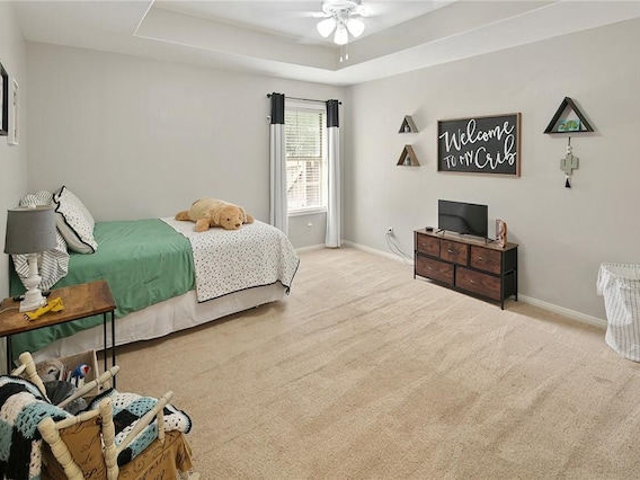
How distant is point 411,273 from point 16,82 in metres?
4.14

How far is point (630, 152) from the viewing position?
3.08m

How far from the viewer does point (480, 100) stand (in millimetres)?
4140

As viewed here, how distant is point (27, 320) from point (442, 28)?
12.3 feet

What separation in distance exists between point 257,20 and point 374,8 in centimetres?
115

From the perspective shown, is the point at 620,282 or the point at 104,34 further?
the point at 104,34

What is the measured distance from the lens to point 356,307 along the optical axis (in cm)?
384

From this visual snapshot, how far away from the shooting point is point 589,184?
3.34 m

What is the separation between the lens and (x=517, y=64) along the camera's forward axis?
148 inches

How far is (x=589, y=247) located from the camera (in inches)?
134

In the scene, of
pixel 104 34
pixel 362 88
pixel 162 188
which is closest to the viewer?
pixel 104 34

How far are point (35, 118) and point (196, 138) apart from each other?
5.05 feet

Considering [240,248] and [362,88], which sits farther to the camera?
[362,88]

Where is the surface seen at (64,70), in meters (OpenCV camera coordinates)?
(-2.43, -1.62, 3.90)

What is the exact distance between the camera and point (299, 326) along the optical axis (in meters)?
3.43

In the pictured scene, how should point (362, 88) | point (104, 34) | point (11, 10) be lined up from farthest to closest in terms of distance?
1. point (362, 88)
2. point (104, 34)
3. point (11, 10)

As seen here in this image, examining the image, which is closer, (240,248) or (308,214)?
(240,248)

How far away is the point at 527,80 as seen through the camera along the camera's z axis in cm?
370

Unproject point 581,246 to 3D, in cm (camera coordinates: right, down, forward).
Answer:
(227, 5, 345)

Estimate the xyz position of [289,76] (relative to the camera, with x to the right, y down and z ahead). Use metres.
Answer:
(-0.40, -2.11, 5.20)

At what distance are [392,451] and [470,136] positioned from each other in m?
3.36

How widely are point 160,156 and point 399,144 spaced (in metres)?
2.90

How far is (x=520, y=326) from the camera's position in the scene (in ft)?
11.1
